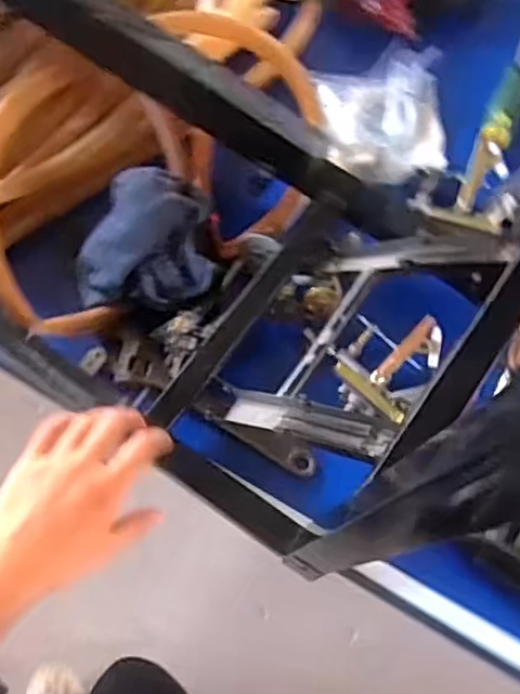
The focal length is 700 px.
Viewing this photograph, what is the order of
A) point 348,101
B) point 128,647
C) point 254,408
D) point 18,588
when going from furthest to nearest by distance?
point 128,647 → point 348,101 → point 254,408 → point 18,588

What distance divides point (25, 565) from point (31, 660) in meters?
0.92

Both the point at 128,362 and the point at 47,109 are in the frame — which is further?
the point at 47,109

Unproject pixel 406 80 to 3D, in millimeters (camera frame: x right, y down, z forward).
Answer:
(164, -300, 853)

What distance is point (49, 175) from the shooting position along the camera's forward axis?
2.495 feet

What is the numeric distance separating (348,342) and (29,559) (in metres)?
0.40

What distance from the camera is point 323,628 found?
130.2 cm

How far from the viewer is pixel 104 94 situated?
0.79 meters

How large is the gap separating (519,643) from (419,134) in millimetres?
536

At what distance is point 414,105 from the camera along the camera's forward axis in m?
0.84

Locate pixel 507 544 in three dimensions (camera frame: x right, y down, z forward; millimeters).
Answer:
(207, 166, 594)

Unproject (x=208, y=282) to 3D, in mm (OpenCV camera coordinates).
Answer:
(-51, -62, 690)

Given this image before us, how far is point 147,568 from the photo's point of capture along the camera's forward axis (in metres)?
1.31

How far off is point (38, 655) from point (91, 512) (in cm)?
91.6

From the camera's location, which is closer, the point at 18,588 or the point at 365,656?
the point at 18,588

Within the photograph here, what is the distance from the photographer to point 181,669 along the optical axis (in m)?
1.29

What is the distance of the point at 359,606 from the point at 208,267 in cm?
87.3

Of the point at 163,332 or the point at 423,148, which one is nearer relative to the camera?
the point at 163,332

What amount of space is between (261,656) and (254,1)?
3.555 ft

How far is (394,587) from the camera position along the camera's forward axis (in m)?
0.63

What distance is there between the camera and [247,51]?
815mm

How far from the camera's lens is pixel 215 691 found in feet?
4.24

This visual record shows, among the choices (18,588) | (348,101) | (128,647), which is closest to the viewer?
(18,588)
